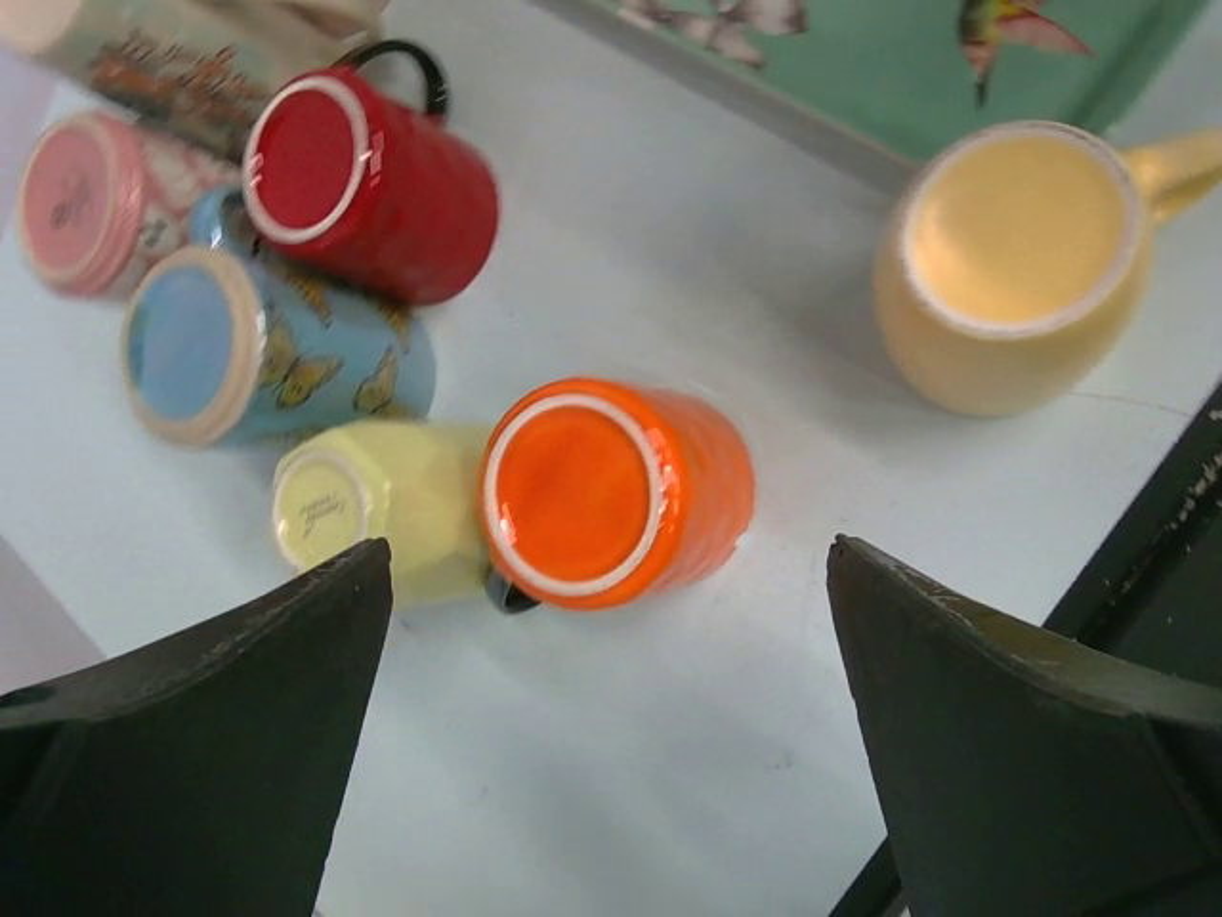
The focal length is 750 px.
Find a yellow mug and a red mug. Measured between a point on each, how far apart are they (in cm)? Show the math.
Yellow mug: at (1012, 258), depth ≈ 19.1 cm
Red mug: at (373, 180), depth ≈ 30.1 cm
Difference in the image plane ≈ 21.0 cm
Depth difference = 30.1 - 19.1 = 11.0 cm
Straight-line distance = √(difference in the image plane² + depth difference²) = √(21.0² + 11.0²) = 23.7 cm
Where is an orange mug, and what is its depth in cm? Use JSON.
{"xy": [611, 488], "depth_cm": 25.3}
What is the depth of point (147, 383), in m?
0.307
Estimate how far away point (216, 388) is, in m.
0.291
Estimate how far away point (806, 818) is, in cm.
30.9
